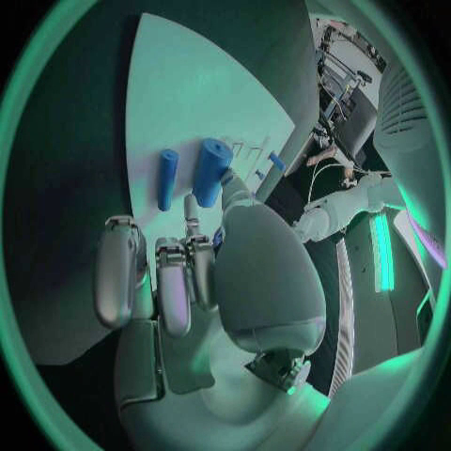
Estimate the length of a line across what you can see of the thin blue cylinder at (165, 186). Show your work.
True size ~ 5.0 cm
Edge pixels: (163, 211), (170, 149)
Size in pixels = sqrt((170 - 163)**2 + (211 - 149)**2) = 62 px
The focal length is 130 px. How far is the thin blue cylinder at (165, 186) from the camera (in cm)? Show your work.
Distance from the camera = focal length * true size / size in pixels = 130 * 5.0 / 62 = 10.5 cm
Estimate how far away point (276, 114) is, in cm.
18.2
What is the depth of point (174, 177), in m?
0.104
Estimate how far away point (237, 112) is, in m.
0.123
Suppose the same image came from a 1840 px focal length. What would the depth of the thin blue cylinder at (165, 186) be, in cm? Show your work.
Distance from the camera = focal length * true size / size in pixels = 1840 * 5.0 / 62 = 148.4 cm
